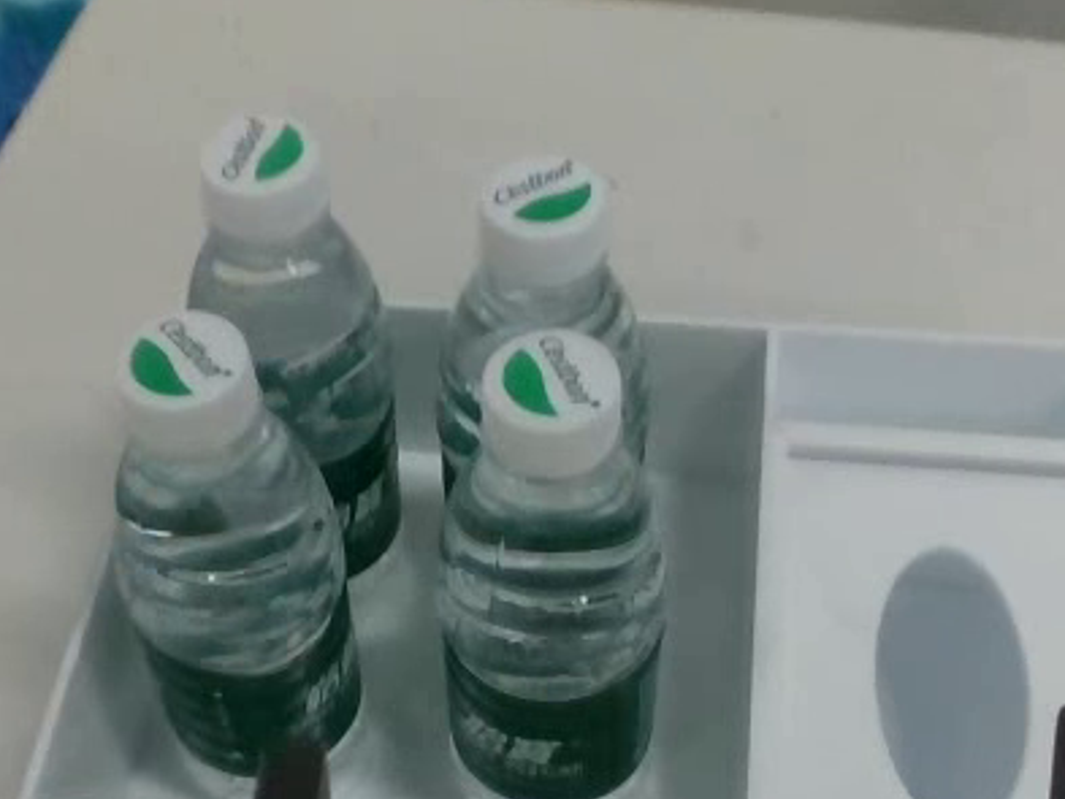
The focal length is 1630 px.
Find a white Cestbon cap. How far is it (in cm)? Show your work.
Location: (554, 383)
Endpoints: (550, 331), (550, 478)
Apparent size = 478 - 331 = 147 px
Real size ≈ 3.4 cm
Distance = focal length · real size / apparent size = 1630 · 3.4 / 147 = 37.7 cm
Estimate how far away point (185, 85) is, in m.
0.736
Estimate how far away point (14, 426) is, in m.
0.619
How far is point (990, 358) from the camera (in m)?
0.513
